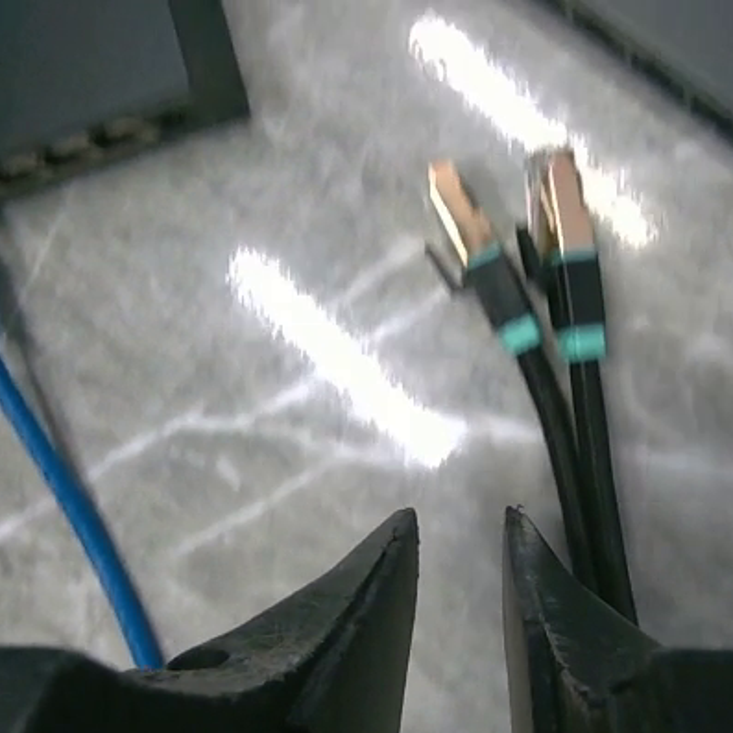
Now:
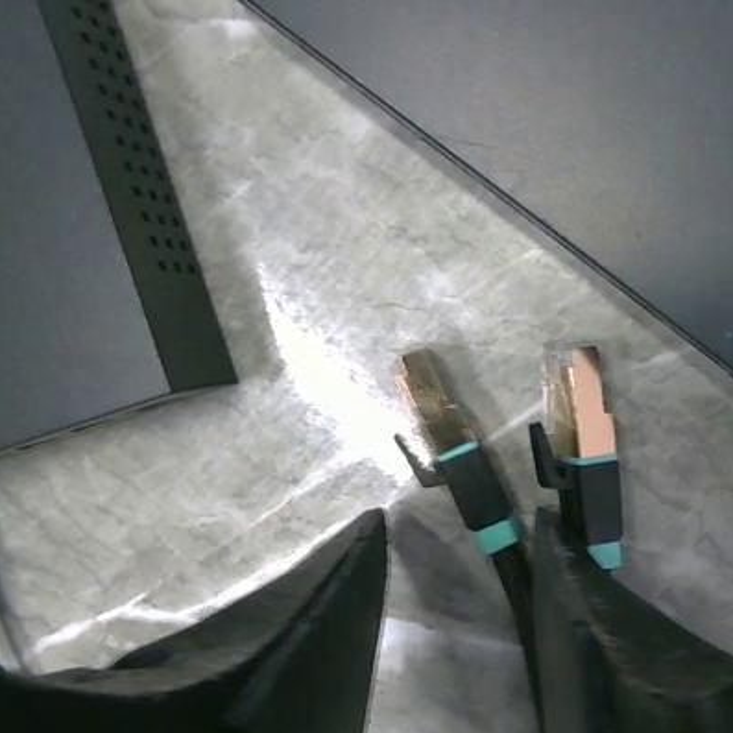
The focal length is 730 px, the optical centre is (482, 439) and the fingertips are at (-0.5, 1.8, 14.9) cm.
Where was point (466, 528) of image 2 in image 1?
[492, 325]
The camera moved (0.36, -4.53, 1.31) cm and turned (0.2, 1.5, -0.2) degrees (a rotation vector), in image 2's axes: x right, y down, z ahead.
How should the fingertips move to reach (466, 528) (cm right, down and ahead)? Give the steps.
In image 1: (492, 325)
Lens distortion: small
Corrected for the turn = (492, 325) rotated by (-0.2, -1.5, 0.2) degrees = (473, 328)
Parallax in y = 328 - 528 = -200 px
Pixels from centre = 328 - 439 = -111 px
Depth = (focal length * move down - pixels from centre * move ahead) / parallax = (730 * (-4.53) - (-111) * 1.31) / (-200) = (-3306.9 - (-145.41)) / (-200) = -3161.49 / (-200) = 15.8 cm
Right of the camera = (x - centre x) * depth / focal length = (466 - 482) * 15.8 / 730 = -0.3 cm
Down from the camera = (y - centre y) * depth / focal length = (528 - 439) * 15.8 / 730 = 1.9 cm
From the fingertips = (right, down, depth) - fingertips = (-0.3, 1.9, 15.8) - (-0.5, 1.8, 14.9) = (0.2, 0.1, 0.9) cm
Between the fingers? yes
